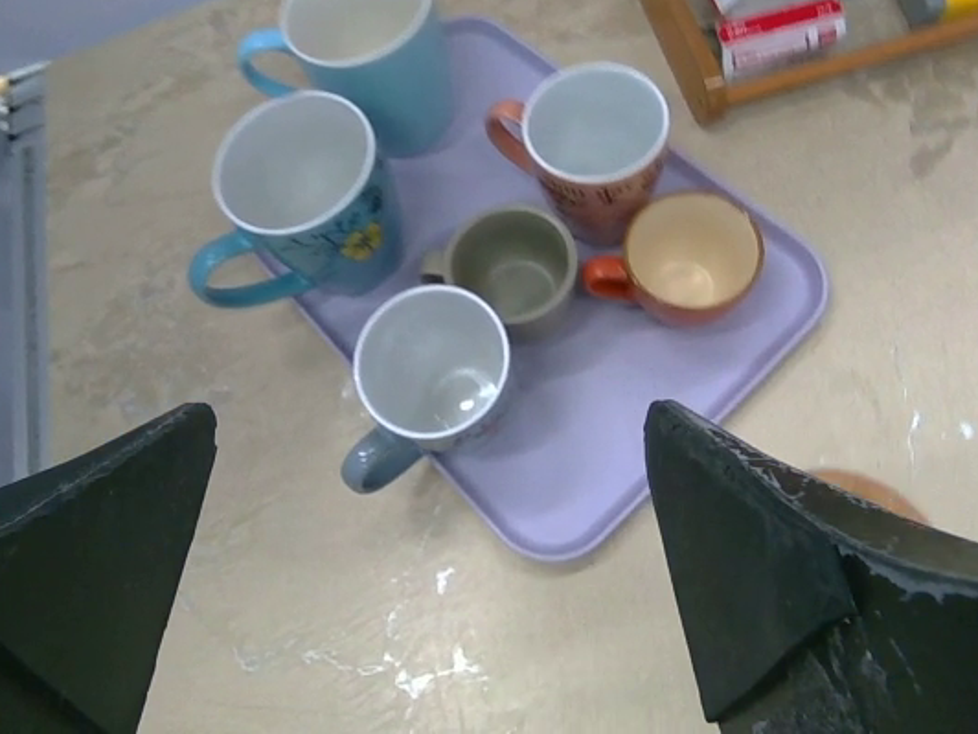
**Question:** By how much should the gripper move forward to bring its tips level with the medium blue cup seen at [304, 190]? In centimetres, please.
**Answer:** 22.6

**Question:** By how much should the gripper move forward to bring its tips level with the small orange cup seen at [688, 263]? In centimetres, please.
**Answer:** 18.4

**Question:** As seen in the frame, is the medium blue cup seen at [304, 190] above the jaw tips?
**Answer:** yes

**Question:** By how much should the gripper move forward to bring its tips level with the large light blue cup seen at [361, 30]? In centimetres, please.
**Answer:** 32.8

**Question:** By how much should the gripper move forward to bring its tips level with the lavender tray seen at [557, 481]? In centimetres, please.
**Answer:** 9.5

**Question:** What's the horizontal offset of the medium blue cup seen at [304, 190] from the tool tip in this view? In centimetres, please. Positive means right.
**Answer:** -7.9

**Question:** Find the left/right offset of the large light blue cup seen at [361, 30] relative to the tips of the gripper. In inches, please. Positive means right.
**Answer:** -2.1

